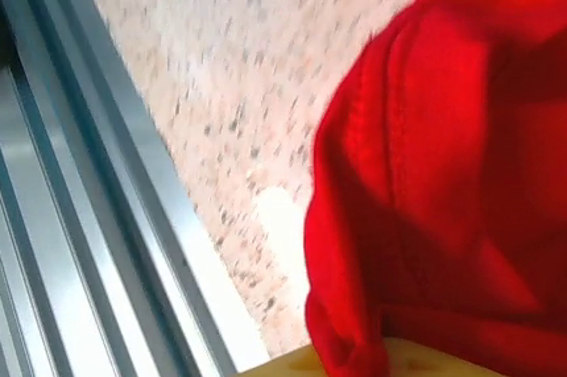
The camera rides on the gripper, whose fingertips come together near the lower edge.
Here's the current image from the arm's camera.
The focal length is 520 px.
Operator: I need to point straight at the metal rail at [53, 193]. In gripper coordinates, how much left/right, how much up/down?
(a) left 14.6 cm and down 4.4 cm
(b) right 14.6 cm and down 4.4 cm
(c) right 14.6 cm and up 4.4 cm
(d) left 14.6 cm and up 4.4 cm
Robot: a
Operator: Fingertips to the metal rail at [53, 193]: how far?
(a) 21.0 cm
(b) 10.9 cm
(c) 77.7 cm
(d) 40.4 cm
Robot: a
